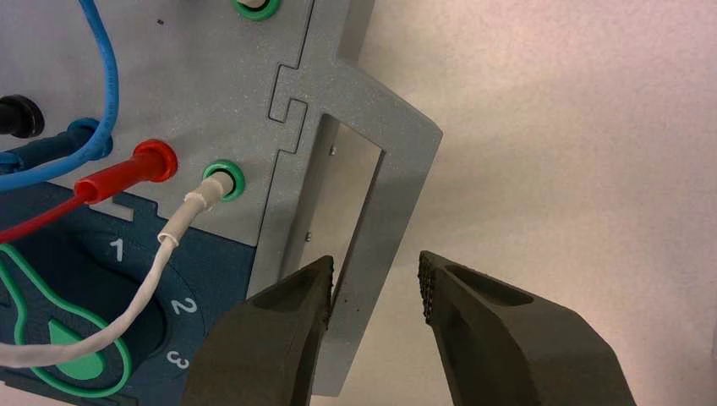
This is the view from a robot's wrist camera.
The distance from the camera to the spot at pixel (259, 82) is 11 cm.
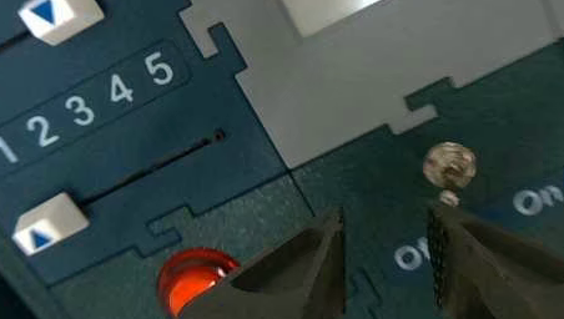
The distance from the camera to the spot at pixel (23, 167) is 19 cm.
